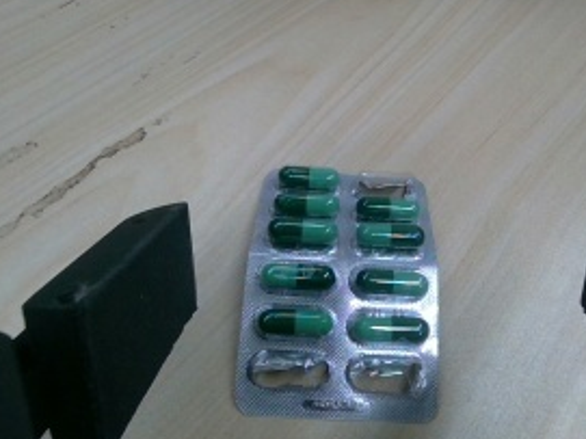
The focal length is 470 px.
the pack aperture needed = 0.06 m
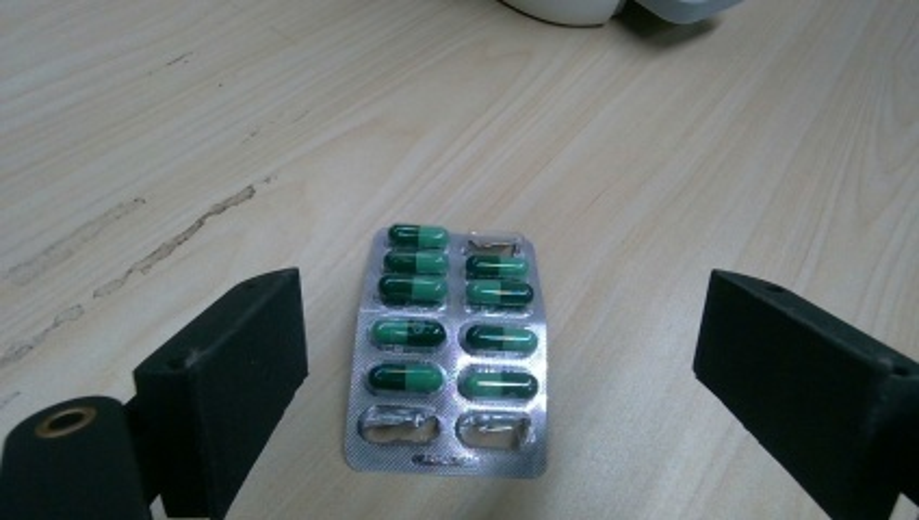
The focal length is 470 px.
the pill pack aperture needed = 0.06 m
